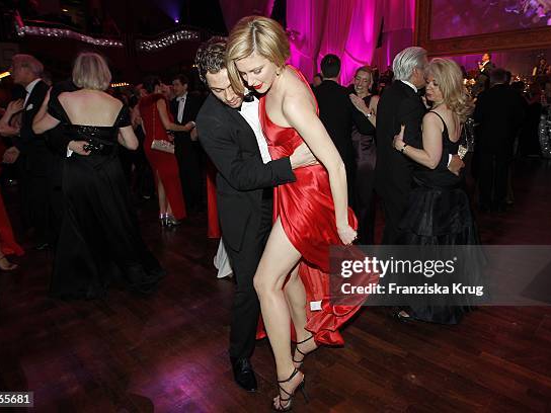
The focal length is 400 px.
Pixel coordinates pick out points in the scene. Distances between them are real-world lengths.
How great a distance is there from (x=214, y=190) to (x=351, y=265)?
2.11 metres

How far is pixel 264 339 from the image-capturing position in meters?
2.40

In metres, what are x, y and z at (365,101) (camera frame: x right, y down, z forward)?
(0.89, -1.04, 3.94)

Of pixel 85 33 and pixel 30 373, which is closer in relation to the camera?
pixel 30 373

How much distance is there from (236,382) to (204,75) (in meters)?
1.48

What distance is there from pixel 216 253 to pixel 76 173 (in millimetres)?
1486

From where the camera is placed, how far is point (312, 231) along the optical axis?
1.72m

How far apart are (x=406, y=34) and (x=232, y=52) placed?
29.0 ft

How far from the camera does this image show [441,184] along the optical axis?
8.14 feet

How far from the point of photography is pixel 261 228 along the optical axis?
186 centimetres

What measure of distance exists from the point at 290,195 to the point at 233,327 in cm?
74

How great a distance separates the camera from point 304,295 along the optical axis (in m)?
2.06

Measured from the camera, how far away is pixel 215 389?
1.98 meters

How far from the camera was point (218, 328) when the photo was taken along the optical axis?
2531 mm

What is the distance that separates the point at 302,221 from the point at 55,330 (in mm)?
1887

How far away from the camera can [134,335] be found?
8.12ft

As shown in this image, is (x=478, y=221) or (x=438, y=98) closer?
(x=438, y=98)

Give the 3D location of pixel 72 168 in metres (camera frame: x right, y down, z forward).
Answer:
(-1.39, -0.26, 2.72)

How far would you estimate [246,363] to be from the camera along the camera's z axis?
200 cm

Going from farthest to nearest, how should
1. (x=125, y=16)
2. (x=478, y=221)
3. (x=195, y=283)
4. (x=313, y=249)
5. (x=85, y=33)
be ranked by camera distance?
(x=125, y=16)
(x=85, y=33)
(x=478, y=221)
(x=195, y=283)
(x=313, y=249)

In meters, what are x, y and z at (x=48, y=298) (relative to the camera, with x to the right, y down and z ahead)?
(-1.70, 0.69, 2.97)

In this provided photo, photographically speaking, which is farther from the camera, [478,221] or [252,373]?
[478,221]

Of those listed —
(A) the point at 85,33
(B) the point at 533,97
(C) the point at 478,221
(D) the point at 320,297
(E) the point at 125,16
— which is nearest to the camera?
(D) the point at 320,297
